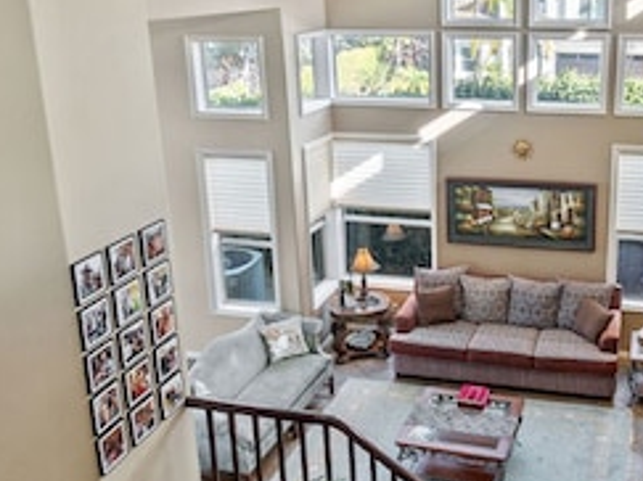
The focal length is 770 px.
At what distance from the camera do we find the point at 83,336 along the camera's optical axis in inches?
152

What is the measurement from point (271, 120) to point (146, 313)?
166 inches

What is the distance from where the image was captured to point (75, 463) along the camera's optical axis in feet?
12.8

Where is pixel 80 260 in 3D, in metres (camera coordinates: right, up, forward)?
(-1.04, -0.08, 3.83)

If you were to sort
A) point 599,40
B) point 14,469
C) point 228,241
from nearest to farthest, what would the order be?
point 14,469 < point 599,40 < point 228,241

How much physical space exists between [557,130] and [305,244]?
3.00m

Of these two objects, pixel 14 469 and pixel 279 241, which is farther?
pixel 279 241

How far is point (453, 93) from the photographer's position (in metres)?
8.40

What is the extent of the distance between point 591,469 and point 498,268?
9.46 ft

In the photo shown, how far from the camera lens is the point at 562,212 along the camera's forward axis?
27.1 ft

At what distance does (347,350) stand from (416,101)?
2893mm

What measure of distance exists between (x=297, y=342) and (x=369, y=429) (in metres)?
1.19

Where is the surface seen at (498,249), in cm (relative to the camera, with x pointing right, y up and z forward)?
(207, -11, 871)

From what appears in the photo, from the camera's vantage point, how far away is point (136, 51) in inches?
162

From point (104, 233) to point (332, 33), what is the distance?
5382 millimetres

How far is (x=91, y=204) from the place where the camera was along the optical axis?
387 centimetres

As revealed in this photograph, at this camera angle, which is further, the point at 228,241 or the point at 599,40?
the point at 228,241

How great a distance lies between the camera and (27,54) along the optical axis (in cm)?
347

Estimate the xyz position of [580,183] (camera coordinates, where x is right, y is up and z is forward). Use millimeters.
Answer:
(2860, 624, 8066)

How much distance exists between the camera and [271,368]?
785cm

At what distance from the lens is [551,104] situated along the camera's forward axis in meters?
7.97

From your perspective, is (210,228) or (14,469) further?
(210,228)

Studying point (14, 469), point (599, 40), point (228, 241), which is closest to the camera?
point (14, 469)
